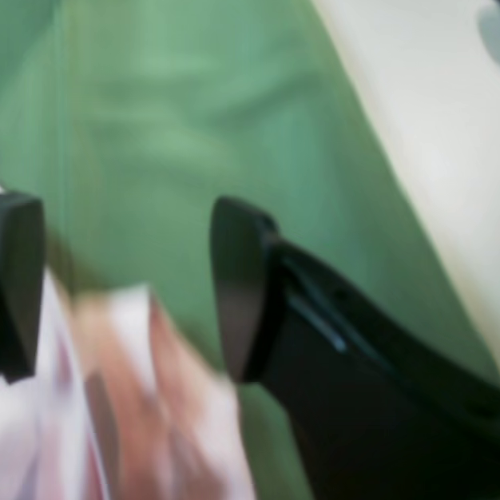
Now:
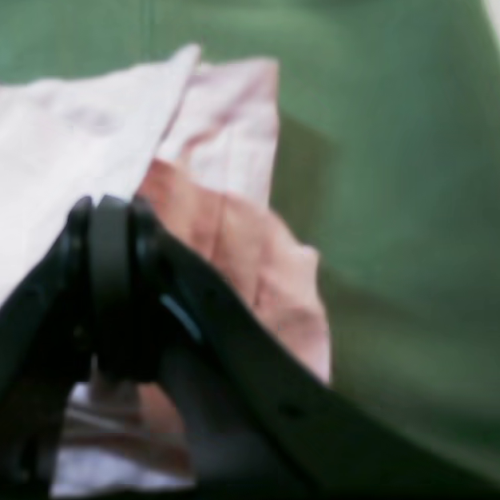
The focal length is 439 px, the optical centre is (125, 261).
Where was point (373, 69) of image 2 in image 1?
[281, 183]
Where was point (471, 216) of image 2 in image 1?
[401, 316]
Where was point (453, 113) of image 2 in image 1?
[365, 214]
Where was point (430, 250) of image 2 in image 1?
hidden
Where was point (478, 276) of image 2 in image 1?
hidden
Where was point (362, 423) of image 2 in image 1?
on the gripper
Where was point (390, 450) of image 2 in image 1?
on the gripper
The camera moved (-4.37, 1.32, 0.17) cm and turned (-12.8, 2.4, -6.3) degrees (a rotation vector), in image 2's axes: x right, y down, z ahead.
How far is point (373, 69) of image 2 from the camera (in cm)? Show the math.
Same point in image 1: (281, 183)
Lens distortion: small
Corrected for the turn = (281, 183) rotated by (12.8, -2.4, 6.3) degrees = (283, 96)
Disparity in x = 283 - 373 = -90 px
Pixels from centre = 283 - 125 = 158 px
Depth = (focal length * move right - pixels from centre * move ahead) / disparity = (439 * (-4.37) - 158 * 0.17) / (-90) = (-1918.43 - 26.86) / (-90) = -1945.29 / (-90) = 21.6 cm
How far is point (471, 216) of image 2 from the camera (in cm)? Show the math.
Same point in image 1: (401, 316)
Lens distortion: small
Corrected for the turn = (401, 316) rotated by (12.8, -2.4, 6.3) degrees = (371, 246)
Disparity in x = 371 - 471 = -100 px
Pixels from centre = 371 - 125 = 246 px
Depth = (focal length * move right - pixels from centre * move ahead) / disparity = (439 * (-4.37) - 246 * 0.17) / (-100) = (-1918.43 - 41.82) / (-100) = -1960.25 / (-100) = 19.6 cm
